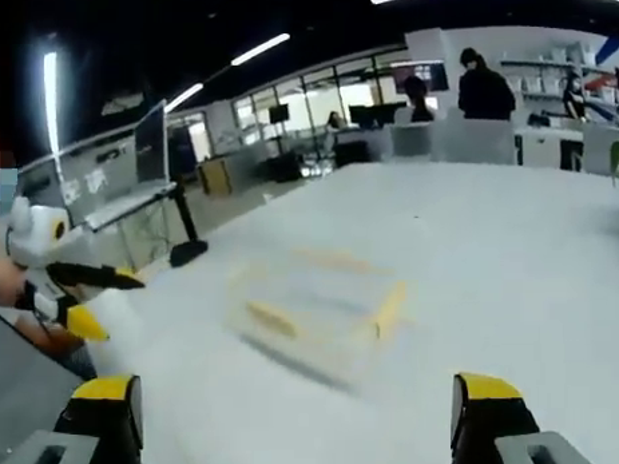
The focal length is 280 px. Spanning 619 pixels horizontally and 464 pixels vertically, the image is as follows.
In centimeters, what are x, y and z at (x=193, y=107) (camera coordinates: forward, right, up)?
(515.6, -238.7, 263.3)

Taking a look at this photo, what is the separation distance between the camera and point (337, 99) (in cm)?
482.0

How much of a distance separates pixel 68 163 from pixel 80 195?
2.156 feet

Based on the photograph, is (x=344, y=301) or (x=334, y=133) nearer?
(x=344, y=301)

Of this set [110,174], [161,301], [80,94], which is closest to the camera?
[161,301]

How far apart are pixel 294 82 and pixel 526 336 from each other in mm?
5618

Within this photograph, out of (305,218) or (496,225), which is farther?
(305,218)

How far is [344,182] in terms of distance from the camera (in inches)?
38.26

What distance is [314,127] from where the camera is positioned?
5.09 meters

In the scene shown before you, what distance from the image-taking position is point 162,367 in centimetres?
28.5

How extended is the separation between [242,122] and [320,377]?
584.0cm

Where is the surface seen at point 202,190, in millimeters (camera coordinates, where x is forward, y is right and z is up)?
(5218, -2078, 827)

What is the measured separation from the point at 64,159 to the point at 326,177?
5033 mm

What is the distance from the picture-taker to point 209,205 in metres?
4.37

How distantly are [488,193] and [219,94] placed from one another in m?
5.96

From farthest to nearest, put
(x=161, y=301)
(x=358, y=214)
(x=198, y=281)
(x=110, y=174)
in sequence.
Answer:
(x=110, y=174), (x=358, y=214), (x=198, y=281), (x=161, y=301)

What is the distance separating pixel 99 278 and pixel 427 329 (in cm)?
41.4

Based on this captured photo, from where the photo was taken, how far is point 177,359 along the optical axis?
0.30 meters

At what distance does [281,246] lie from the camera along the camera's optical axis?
21.97 inches

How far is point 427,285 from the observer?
34.6cm

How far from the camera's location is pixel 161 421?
0.21 metres

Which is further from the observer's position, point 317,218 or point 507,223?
point 317,218

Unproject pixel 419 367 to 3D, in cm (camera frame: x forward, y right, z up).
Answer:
(23.2, 10.5, -12.6)
